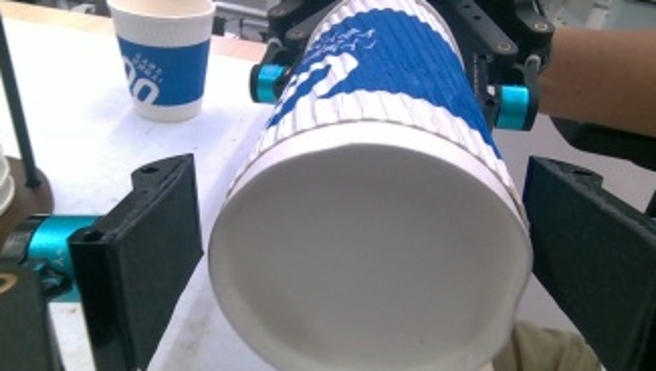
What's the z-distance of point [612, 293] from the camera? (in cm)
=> 7.7 centimetres
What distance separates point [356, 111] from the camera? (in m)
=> 0.072 metres
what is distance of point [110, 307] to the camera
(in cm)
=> 7.1 centimetres
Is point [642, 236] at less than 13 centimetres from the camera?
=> Yes
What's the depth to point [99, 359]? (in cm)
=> 7.5 centimetres
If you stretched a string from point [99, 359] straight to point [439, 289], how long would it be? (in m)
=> 0.060 metres
